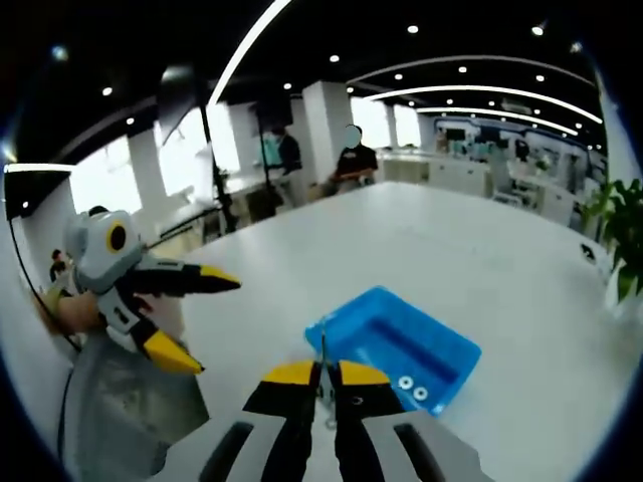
How far does the container at (397, 345) sit from the spot at (446, 296)?
around 14 cm

Camera-wise, the container at (397, 345) or the spot at (215, 125), which is closer?
the container at (397, 345)

Which is at a greater distance from the camera, the spot at (238, 160) or the spot at (364, 385)?
the spot at (238, 160)

Tell me the distance from the viewpoint to the spot at (463, 338).
around 18 cm

How far back from the lens is the spot at (314, 340)?
around 22 cm

